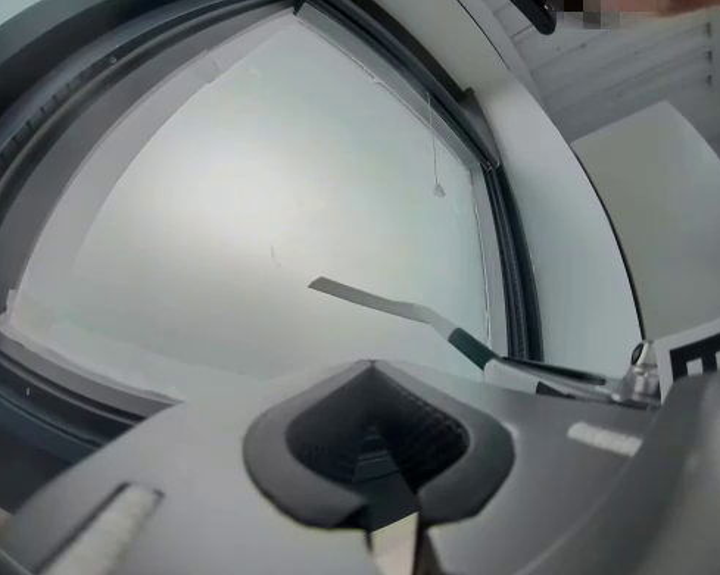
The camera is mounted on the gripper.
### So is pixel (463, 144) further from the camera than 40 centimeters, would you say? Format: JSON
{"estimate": true}

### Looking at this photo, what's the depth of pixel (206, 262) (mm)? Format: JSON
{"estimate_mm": 177}

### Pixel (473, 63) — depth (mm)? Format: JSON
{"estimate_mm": 710}

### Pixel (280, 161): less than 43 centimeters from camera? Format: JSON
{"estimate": true}

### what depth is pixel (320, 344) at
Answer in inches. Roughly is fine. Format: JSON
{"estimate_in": 9}

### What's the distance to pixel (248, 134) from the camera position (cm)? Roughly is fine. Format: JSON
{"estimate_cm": 21}

